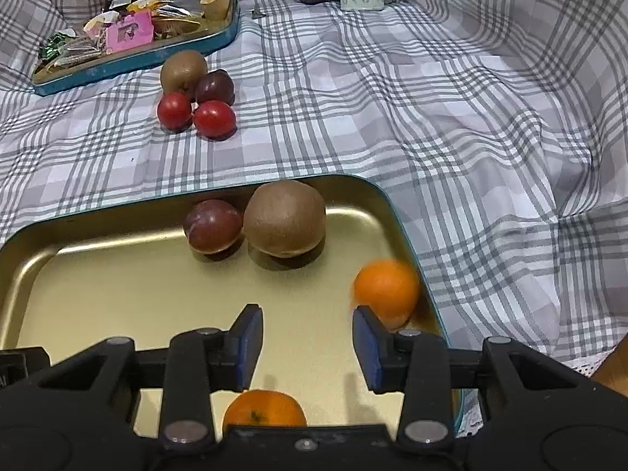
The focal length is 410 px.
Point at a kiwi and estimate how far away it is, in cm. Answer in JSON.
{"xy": [284, 219], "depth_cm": 26.4}
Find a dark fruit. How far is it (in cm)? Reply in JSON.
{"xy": [213, 223], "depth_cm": 27.8}
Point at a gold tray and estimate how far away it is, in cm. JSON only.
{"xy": [70, 283], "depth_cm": 28.0}
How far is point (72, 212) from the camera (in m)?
0.307
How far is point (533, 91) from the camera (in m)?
0.362
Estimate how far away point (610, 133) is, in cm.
27.1
